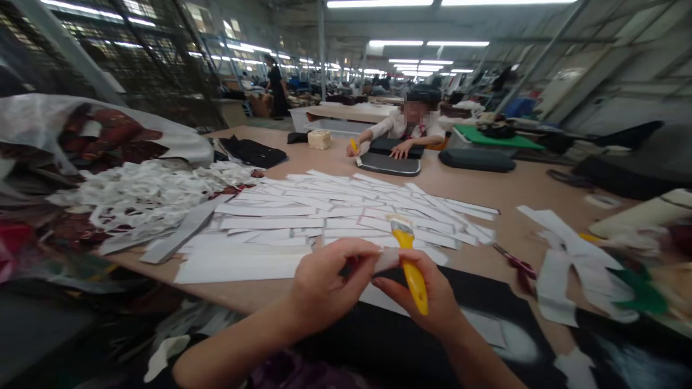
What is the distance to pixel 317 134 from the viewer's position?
3.153ft

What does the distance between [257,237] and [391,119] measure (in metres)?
1.113

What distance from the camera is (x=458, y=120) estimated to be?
2.006 metres

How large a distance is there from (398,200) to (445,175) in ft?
1.227

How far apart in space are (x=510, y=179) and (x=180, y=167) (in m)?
1.293

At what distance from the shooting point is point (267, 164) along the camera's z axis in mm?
818

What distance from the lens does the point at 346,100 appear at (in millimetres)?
2642

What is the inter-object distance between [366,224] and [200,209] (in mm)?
479

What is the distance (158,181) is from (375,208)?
606mm

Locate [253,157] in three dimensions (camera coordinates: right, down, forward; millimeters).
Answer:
(-449, -254, 811)

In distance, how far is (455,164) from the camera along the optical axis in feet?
2.869

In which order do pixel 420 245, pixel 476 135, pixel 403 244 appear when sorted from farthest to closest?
1. pixel 476 135
2. pixel 420 245
3. pixel 403 244

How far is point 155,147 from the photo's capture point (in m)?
0.505

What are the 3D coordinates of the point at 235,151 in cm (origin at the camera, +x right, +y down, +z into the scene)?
(-51.4, -27.7, 77.6)

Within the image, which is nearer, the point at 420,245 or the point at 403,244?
the point at 403,244

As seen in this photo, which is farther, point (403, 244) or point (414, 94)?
point (414, 94)

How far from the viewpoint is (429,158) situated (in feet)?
3.282

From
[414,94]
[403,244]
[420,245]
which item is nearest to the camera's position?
[403,244]

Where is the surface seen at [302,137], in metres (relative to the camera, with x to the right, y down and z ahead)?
(-0.304, -0.541, 1.155)

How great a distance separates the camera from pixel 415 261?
0.182 metres

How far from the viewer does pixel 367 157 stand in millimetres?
936

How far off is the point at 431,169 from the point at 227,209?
0.883m
